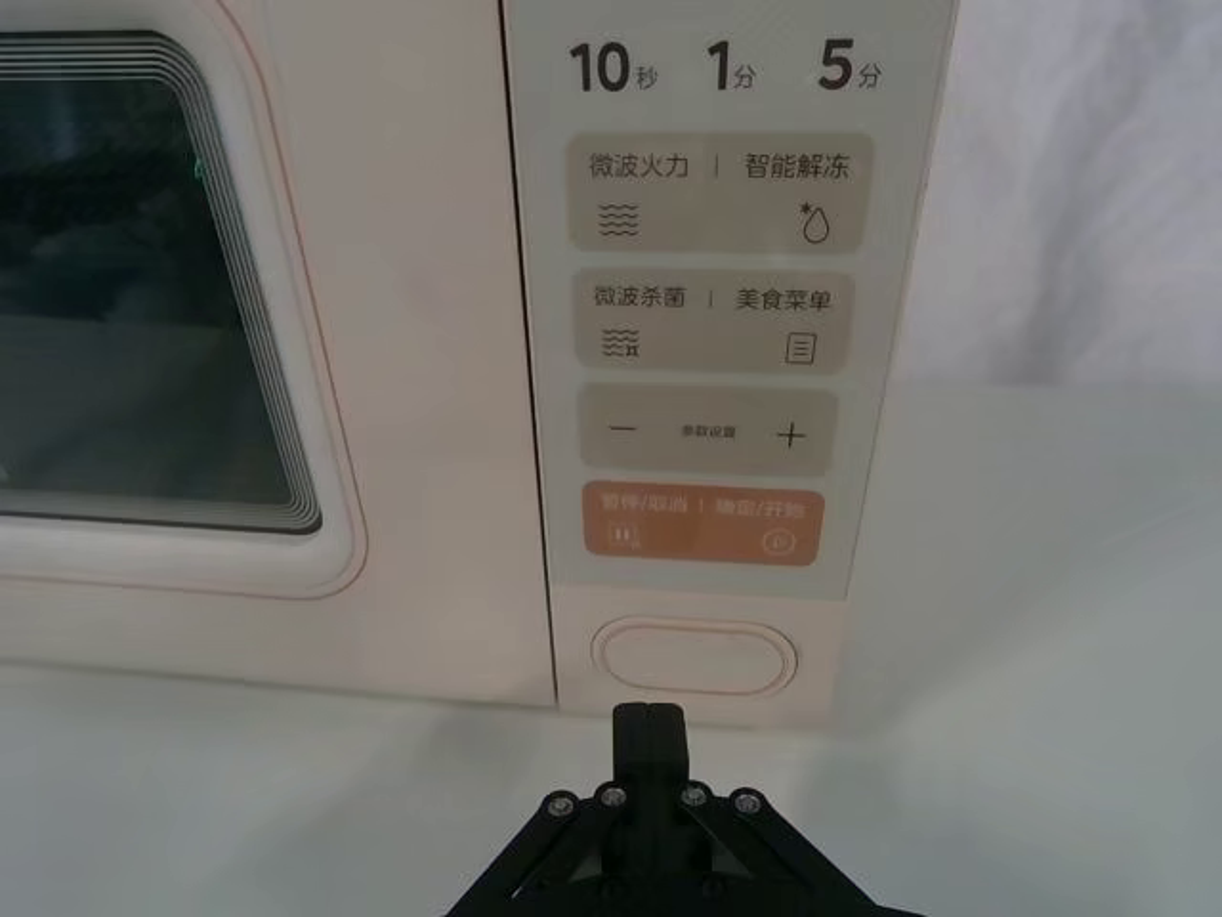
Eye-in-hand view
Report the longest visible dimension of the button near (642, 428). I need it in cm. 5.8 centimeters
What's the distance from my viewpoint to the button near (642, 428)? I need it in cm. 17.4 centimeters
